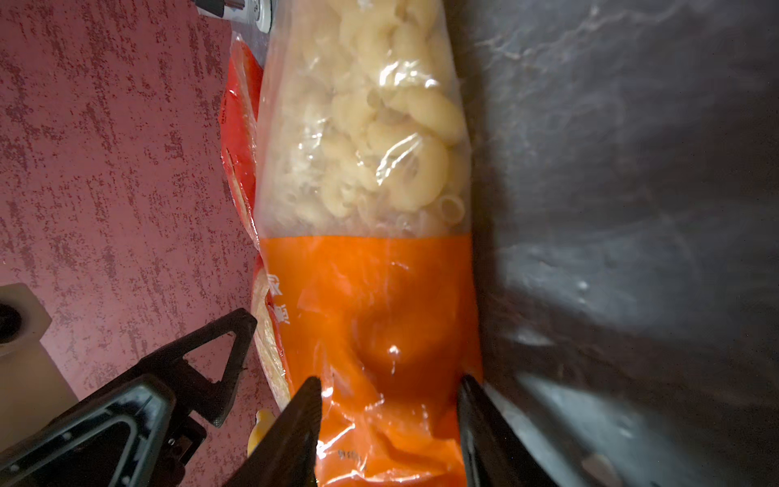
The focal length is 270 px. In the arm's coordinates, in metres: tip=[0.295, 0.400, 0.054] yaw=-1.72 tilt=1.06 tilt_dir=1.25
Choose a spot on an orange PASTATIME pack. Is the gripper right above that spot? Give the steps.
Orange PASTATIME pack: pixel (366, 287)
Where the gripper would land: (381, 393)
Gap right in the picture ≈ -0.011 m
Gap up in the picture ≈ 0.033 m
Picture right, in the arm's axes = (cos(yaw), sin(yaw)) = (cos(-1.72), sin(-1.72)) = (-0.149, -0.989)
Picture up, in the arm's axes = (-sin(yaw), cos(yaw)) = (0.989, -0.149)
Move = gap right · picture right + gap up · picture up = -0.011 · (-0.149, -0.989) + 0.033 · (0.989, -0.149) = (0.034, 0.006) m
New position = tip + move = (0.295, 0.400) + (0.034, 0.006) = (0.329, 0.406) m
Distance to move = √(0.034² + 0.006²) = 0.035 m
Lined up (within 0.02 m)? 0.035 ≥ 0.02, so no
